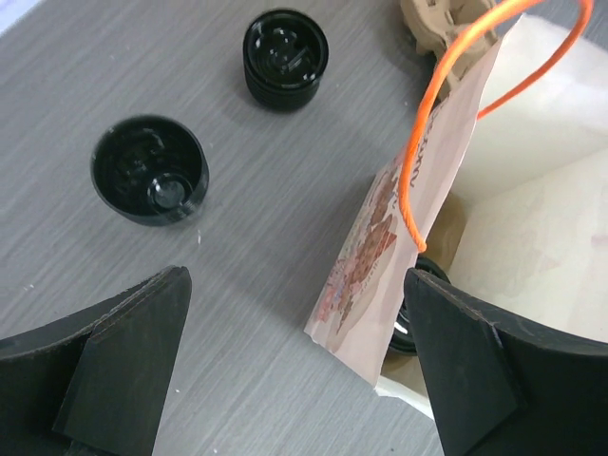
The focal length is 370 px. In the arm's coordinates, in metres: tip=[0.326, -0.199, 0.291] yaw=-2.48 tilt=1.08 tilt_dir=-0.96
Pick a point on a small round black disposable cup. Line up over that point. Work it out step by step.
Small round black disposable cup: at (148, 163)
Spot straight below the gripper: (272, 295)
Gap right in the picture ≈ -0.124 m
Gap up in the picture ≈ 0.122 m
Picture right, in the arm's axes = (cos(yaw), sin(yaw)) = (cos(-2.48), sin(-2.48)) = (-0.789, -0.614)
Picture up, in the arm's axes = (-sin(yaw), cos(yaw)) = (0.614, -0.789)
Move = gap right × picture right + gap up × picture up = -0.124 × (-0.789, -0.614) + 0.122 × (0.614, -0.789) = (0.173, -0.020) m
Target = tip + move = (0.326, -0.199) + (0.173, -0.020) = (0.499, -0.219) m
Distance to move = √(0.173² + (-0.020)²) = 0.174 m
Lined up before the move (within 0.02 m)? 0.174 ≥ 0.02, so no
